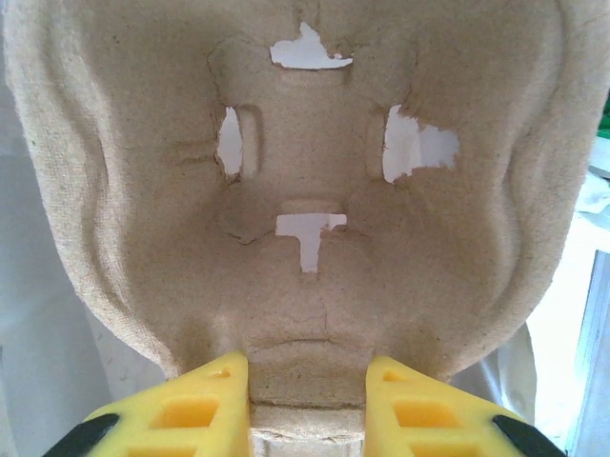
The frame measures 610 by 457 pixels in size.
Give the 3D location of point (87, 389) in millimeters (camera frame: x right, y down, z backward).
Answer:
(-205, 149, -350)

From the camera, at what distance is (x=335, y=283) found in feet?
0.321

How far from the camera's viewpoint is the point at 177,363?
88 mm

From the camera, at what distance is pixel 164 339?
8.6 cm

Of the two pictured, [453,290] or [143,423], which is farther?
[453,290]

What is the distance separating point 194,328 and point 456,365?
0.202 feet

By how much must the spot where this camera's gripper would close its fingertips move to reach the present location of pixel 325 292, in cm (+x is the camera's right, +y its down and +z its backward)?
(0.5, -2.1, -0.1)

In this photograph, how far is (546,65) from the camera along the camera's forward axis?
0.214ft

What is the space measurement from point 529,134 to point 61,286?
373 mm

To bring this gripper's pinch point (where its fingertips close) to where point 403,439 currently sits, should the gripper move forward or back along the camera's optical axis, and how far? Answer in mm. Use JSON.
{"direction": "back", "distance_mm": 36}

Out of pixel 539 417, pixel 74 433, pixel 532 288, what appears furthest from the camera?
pixel 539 417

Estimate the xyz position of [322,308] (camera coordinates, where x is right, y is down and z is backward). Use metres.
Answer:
(0.004, 0.019, -0.091)

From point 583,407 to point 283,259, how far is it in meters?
0.469

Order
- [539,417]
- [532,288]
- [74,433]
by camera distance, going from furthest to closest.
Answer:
1. [539,417]
2. [532,288]
3. [74,433]

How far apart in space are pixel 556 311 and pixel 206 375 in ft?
1.360

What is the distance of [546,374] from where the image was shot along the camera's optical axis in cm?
39.2

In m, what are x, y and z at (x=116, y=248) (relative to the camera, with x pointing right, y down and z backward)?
(-0.040, 0.004, -0.079)

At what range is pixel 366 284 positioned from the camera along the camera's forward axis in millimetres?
99

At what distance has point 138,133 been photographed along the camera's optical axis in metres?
0.077

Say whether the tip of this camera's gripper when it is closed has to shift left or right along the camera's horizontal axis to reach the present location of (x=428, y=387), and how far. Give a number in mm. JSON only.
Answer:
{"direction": "right", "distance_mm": 24}

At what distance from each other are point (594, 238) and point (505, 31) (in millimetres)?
398

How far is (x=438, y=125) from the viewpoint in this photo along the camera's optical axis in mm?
92

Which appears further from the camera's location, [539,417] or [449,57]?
[539,417]

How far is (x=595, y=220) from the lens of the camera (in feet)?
1.213

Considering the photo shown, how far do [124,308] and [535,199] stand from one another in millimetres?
89

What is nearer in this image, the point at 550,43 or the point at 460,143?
the point at 550,43

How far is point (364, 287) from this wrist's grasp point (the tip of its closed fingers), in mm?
27
